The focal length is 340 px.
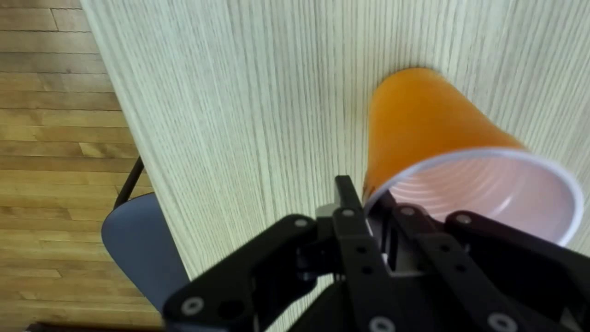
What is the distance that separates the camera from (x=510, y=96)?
9.28 inches

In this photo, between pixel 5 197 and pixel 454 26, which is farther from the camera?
pixel 5 197

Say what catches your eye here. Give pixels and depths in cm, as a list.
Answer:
- chair (138, 244): 69.9 cm
- orange cup (415, 120): 16.0 cm

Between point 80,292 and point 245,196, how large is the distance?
171.8 cm

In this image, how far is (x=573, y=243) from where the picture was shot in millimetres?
304

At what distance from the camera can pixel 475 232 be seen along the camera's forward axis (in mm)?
115

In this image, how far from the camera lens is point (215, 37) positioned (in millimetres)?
225

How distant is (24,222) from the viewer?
4.481ft

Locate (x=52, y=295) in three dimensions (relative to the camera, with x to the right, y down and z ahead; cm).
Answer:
(-116.7, 61.7, 161.6)

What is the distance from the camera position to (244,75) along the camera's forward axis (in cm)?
23.8

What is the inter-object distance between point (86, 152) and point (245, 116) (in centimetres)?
114.7

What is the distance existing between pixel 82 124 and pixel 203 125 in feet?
3.50

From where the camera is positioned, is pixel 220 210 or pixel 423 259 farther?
pixel 220 210

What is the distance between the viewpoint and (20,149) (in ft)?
3.87

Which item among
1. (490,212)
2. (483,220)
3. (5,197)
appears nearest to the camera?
(483,220)

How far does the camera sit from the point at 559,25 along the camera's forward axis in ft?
0.69

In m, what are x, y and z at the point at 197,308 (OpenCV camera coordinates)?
(-0.025, 0.036, 0.084)
